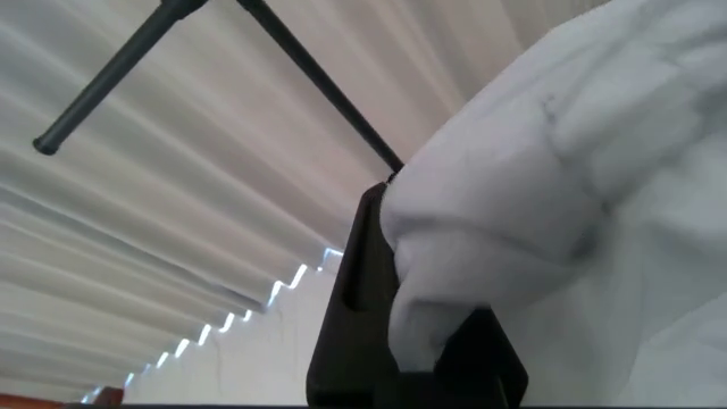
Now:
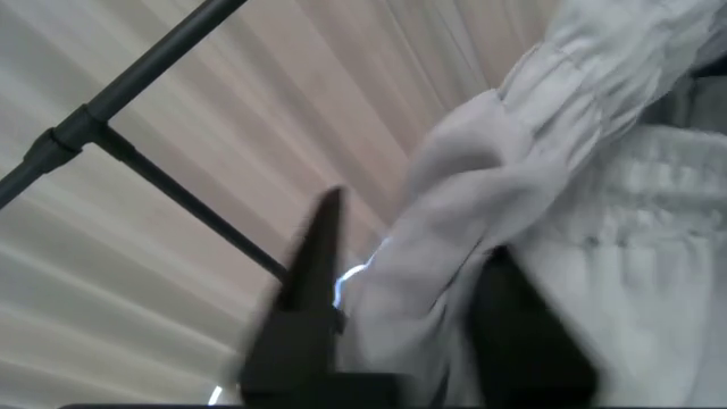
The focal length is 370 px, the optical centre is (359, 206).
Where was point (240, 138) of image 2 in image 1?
[344, 19]
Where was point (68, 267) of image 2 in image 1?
[184, 141]
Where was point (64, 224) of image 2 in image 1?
[179, 99]
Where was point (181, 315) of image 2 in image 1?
[276, 197]
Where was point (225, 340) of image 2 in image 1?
[313, 226]
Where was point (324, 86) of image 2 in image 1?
out of view
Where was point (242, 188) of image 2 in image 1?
[341, 76]
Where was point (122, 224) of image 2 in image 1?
[228, 104]
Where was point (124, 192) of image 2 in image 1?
[231, 72]
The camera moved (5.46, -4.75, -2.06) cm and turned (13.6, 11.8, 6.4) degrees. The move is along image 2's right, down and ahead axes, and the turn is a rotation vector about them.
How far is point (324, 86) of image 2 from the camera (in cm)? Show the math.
In image 1: out of view, so can't triangulate
Estimated depth ≈ 114.7 cm
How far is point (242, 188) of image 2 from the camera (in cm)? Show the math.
In image 1: (341, 76)
Lens distortion: small
Corrected for the turn = (341, 76) rotated by (-13.6, -11.8, -6.4) degrees = (256, 173)
Parallax in y = 173 − 188 = -15 px
Pixels from centre = 173 − 206 = -33 px
Depth = (focal length × move down − pixels from centre × move ahead) ÷ parallax = (370 × (-4.75) − (-33) × (-2.06)) ÷ (-15) = (-1757.5 − 67.98) ÷ (-15) = -1825.48 ÷ (-15) = 121.7 cm
